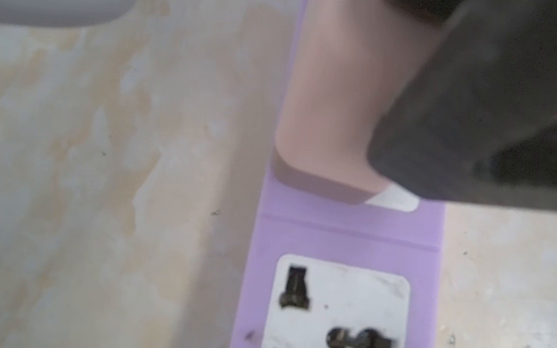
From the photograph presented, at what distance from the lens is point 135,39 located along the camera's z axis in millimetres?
127

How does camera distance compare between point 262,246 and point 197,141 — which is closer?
point 262,246

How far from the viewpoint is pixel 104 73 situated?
0.403 feet

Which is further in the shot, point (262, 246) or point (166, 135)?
point (166, 135)

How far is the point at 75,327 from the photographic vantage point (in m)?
0.100

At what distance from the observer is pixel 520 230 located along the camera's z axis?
108mm

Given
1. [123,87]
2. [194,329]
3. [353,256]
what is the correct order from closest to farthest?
[353,256]
[194,329]
[123,87]

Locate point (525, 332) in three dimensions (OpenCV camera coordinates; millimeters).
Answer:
(77, 46, 98)

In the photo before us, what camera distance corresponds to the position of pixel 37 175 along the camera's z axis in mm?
113

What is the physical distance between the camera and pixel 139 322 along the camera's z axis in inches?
3.96

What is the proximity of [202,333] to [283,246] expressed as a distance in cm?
4.6

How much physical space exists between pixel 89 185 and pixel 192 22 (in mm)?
64

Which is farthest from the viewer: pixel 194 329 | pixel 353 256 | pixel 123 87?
pixel 123 87

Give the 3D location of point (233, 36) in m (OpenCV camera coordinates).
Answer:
(-0.016, -0.046, 0.127)

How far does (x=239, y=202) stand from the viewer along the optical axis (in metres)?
0.110

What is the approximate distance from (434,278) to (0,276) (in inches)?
4.75

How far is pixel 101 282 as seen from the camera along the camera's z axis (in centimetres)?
10.4

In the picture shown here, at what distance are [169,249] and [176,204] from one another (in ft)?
0.044

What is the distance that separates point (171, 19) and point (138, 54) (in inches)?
0.69

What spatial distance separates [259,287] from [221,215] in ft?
0.136

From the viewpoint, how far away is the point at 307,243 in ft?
0.240

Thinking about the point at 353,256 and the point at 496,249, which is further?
the point at 496,249

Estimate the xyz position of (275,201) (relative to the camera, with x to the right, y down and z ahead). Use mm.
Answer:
(0, 6, 77)
